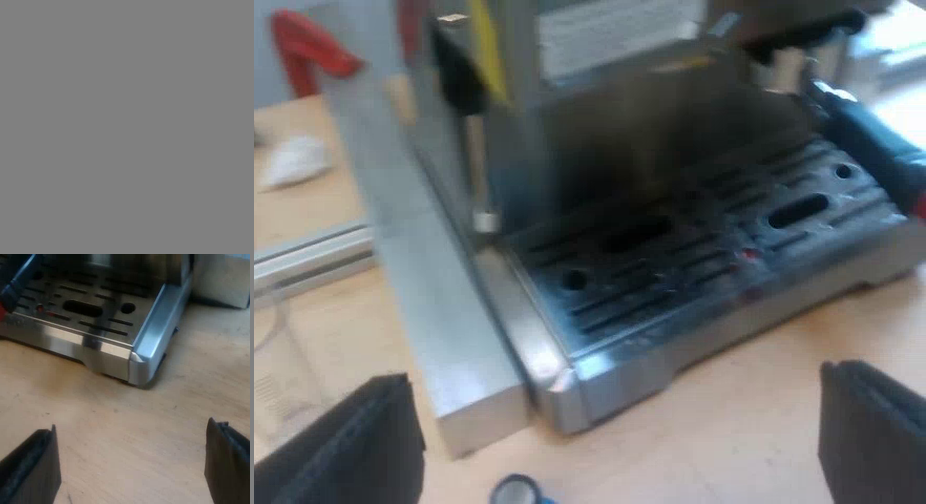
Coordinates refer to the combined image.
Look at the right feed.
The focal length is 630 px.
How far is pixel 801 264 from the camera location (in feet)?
1.376

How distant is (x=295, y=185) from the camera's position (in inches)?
22.66

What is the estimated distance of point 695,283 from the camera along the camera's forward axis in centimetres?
40.8

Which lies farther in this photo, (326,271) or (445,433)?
(326,271)

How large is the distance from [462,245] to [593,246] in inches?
3.63

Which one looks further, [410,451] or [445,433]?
[445,433]

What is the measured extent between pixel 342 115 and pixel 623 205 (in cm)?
27.8

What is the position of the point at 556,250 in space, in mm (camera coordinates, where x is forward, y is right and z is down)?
(430, -28, -12)

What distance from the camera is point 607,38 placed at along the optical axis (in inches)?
9.55

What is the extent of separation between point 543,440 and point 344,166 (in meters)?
0.342

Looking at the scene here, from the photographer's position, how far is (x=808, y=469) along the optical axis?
382mm

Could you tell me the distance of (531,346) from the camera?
382 millimetres

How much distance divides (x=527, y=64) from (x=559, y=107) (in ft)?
0.520

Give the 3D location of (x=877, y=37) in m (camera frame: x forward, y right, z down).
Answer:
(0.716, 0.312, -0.258)

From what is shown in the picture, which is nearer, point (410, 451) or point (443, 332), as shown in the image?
point (410, 451)

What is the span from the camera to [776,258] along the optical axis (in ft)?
1.384

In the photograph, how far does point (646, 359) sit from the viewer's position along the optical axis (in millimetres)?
384
